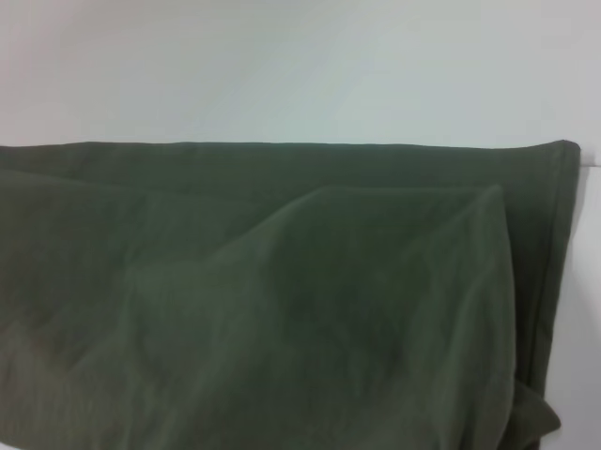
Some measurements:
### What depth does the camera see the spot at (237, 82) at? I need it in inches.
About 20.3 in.

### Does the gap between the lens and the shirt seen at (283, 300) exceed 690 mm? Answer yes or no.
No.

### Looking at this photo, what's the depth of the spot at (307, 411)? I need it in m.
About 0.279 m.

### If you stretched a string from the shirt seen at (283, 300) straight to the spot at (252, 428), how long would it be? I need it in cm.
About 7.1 cm.

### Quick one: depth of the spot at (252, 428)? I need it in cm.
About 28.2 cm.

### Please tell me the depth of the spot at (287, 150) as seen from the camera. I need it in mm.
About 425 mm.

